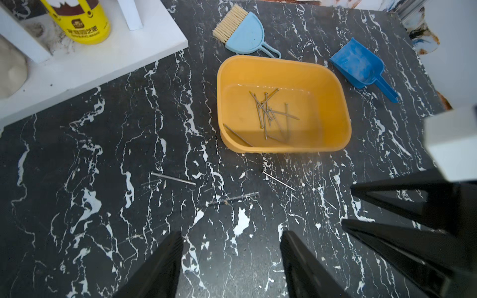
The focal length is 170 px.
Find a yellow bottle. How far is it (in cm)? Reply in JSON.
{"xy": [77, 20], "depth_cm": 25.0}
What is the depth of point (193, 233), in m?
0.26
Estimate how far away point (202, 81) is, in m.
0.34
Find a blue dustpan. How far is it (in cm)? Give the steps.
Position in the image: (358, 64)
Endpoints: (343, 46), (395, 102)
Apparent size = sqrt((395 - 343)^2 + (102 - 46)^2) = 76 px
Actual size: about 18.6 cm
Distance = focal length * actual size / apparent size = 170 * 18.6 / 76 = 41.6 cm
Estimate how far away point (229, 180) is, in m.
0.30
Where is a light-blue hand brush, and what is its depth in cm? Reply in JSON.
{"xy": [242, 33], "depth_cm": 38.0}
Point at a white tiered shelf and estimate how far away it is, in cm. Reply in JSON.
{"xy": [102, 59], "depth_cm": 28.7}
